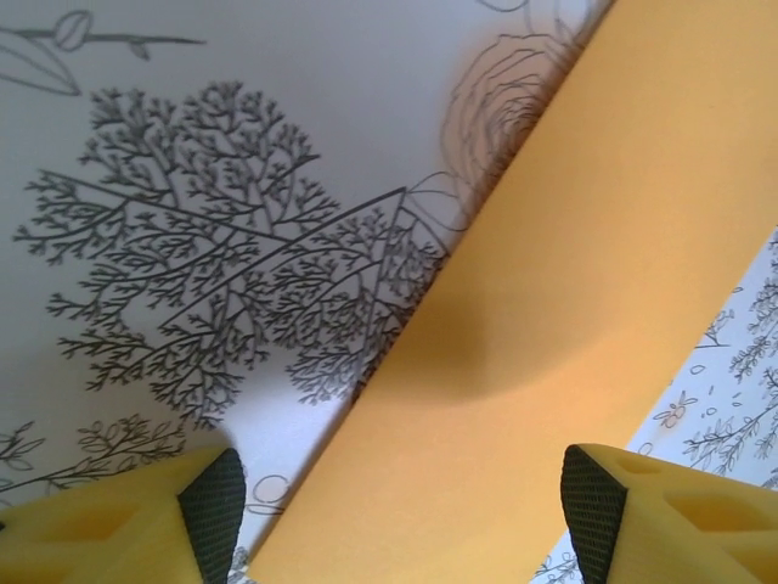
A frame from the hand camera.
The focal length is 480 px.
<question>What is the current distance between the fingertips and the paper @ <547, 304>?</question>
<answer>It measures 5.0 centimetres.</answer>
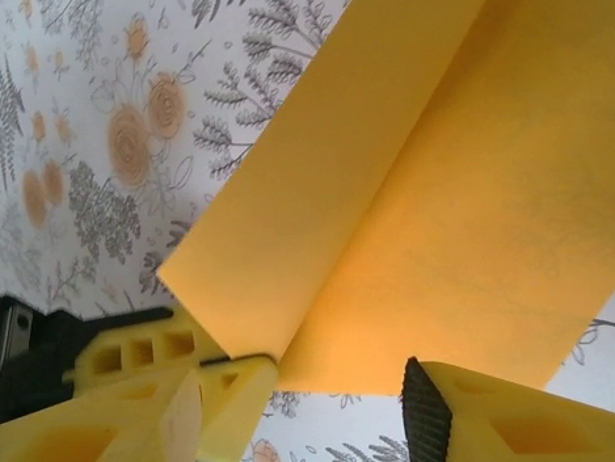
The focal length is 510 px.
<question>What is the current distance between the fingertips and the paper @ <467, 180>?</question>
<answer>It measures 6.9 centimetres.</answer>
